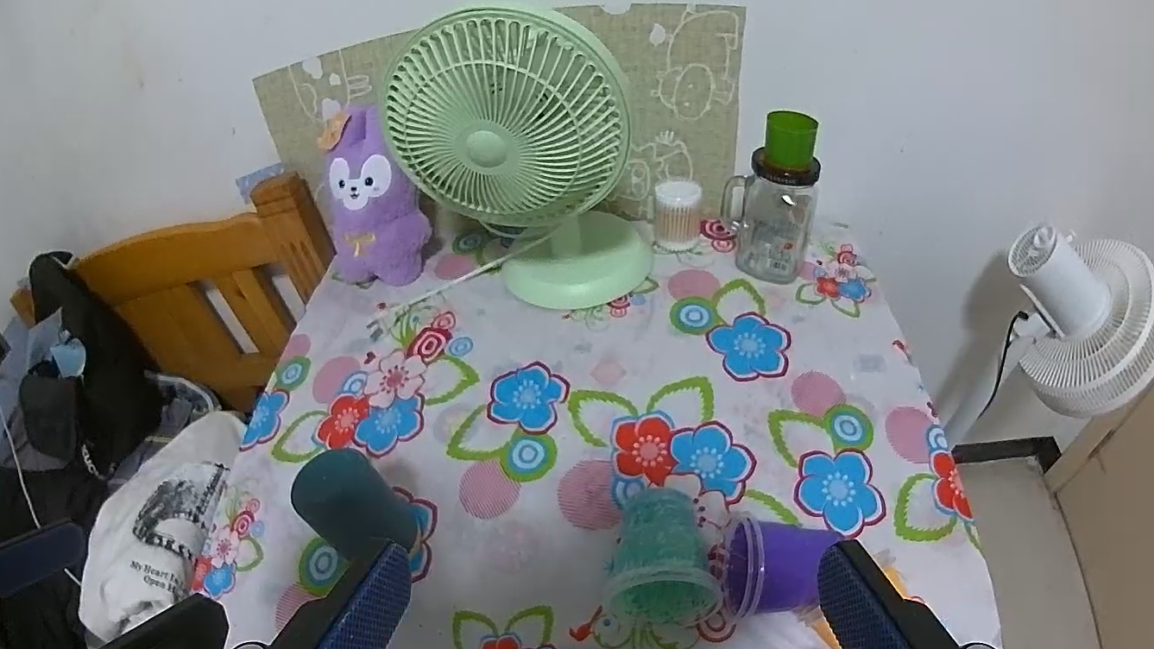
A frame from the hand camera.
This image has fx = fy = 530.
What's the actual width across the glittery teal cup at (661, 557) (cm)? Round it.
Approximately 6 centimeters.

Between the glittery teal cup at (661, 557) and the floral tablecloth at (532, 464), which is at greater depth?
My answer is the floral tablecloth.

